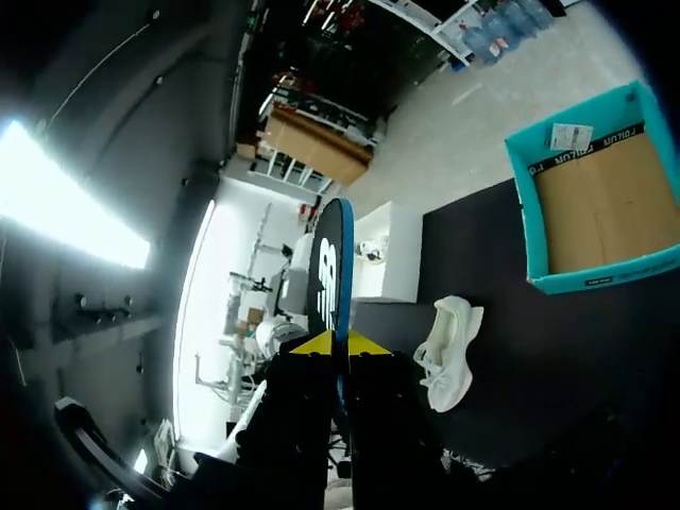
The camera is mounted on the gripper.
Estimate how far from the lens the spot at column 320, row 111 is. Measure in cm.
292 cm
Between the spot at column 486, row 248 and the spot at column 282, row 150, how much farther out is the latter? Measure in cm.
301 cm
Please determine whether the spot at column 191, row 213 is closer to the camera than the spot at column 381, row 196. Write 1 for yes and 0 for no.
0
